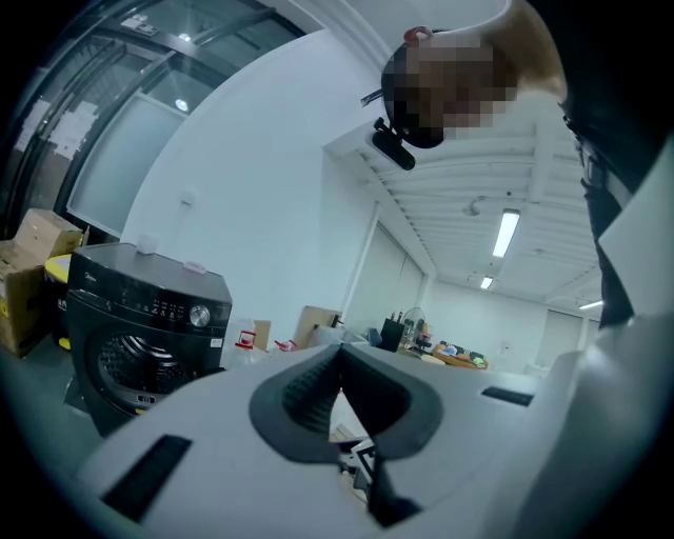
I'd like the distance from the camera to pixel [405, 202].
roughly 2.4 m
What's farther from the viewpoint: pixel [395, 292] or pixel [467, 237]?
pixel [395, 292]
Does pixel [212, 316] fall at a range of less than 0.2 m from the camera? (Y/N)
N
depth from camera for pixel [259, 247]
roughly 1.2 m
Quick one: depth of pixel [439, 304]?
roughly 4.9 m
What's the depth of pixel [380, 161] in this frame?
roughly 1.7 m
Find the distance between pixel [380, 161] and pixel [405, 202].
roughly 0.9 m
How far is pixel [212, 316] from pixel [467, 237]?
roughly 3.5 m
